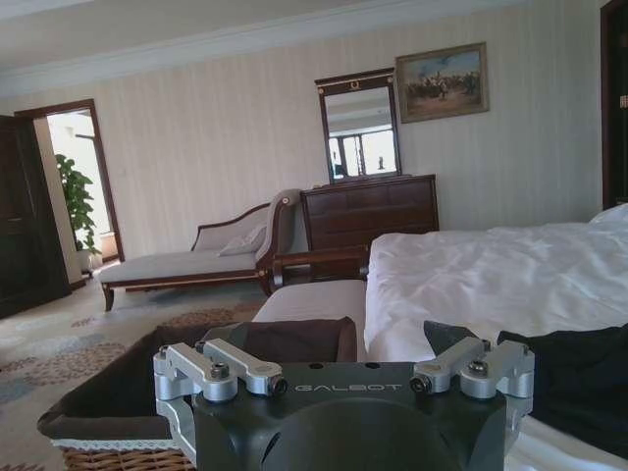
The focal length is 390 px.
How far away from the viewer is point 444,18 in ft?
11.239

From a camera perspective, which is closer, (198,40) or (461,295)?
(461,295)

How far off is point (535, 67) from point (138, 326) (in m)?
3.984

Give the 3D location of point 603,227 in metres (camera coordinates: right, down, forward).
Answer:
(1.221, -0.058, 1.626)

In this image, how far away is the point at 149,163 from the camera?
13.017 ft

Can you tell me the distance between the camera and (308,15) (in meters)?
3.545

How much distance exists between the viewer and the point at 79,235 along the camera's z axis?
509.6 cm

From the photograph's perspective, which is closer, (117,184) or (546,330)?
(546,330)

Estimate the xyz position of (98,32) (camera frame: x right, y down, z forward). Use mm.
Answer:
(-1908, -1827, 3366)

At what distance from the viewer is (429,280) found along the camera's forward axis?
1.065 meters

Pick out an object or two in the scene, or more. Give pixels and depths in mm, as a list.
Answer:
- basket (119, 454): 491 mm
- shirt (579, 384): 493 mm

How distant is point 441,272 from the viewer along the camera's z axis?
113.9cm

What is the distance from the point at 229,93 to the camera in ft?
12.351

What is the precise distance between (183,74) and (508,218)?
3433 millimetres

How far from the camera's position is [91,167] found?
497.4 centimetres

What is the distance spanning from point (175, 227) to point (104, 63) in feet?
5.855

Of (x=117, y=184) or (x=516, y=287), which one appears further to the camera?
(x=117, y=184)

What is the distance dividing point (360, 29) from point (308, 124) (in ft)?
3.158
